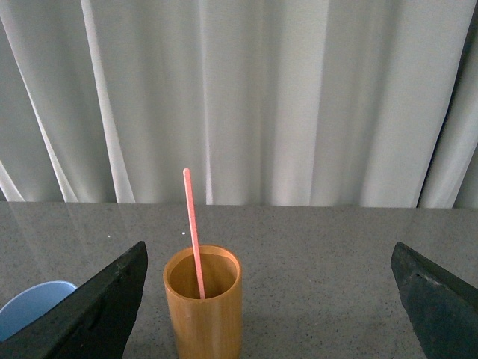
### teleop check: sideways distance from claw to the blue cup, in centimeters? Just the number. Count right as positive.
-23.4

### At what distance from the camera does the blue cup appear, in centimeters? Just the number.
32.3

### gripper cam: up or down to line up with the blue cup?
down

